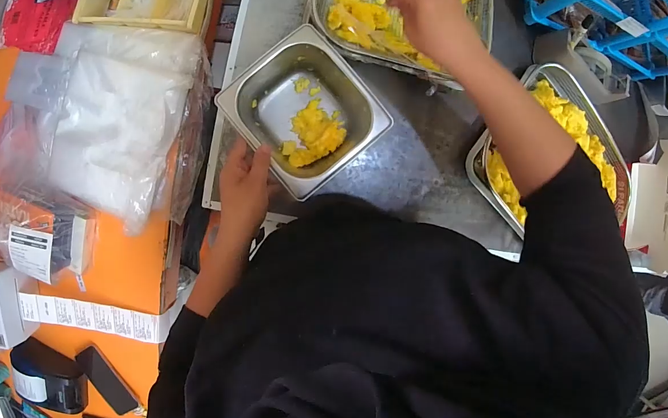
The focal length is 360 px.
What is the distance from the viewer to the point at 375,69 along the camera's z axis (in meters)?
0.503

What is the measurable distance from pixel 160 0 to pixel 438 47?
1.456 feet

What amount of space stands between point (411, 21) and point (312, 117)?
223 millimetres

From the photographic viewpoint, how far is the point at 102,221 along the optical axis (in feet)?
1.750

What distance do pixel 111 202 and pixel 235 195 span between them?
0.257 metres

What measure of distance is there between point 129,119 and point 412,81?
1.490ft

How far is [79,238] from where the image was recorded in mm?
494

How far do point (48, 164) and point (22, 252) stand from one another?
172 mm

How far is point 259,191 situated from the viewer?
0.394 meters

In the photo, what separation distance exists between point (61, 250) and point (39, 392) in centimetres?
38.4

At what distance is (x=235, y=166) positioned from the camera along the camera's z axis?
0.405 meters

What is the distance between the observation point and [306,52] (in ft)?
1.455

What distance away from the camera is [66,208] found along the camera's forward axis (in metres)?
0.468

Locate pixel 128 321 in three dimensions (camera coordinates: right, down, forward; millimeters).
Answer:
(-375, 220, 558)

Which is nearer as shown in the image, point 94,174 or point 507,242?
point 94,174

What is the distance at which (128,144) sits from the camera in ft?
1.610

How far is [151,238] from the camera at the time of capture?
1.779 ft

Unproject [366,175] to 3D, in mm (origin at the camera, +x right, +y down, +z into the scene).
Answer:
(51, -51, 548)

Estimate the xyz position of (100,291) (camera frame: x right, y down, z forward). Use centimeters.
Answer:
(-42.9, 16.6, 54.6)
